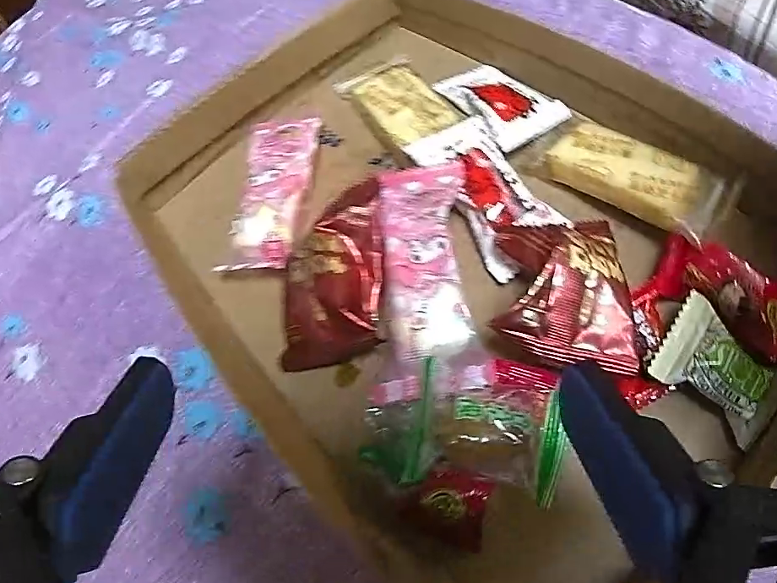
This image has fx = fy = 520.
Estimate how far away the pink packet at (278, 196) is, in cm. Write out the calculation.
True size ≈ 2.8 cm
Edge pixels: (245, 188), (301, 203)
Size in pixels = √((301 − 245)² + (203 − 188)²) = 58 px
Depth = focal length × true size ÷ size in pixels = 520 × 2.8 ÷ 58 = 25.1 cm
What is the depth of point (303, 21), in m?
0.362
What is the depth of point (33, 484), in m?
0.062
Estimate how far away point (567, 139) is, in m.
0.221
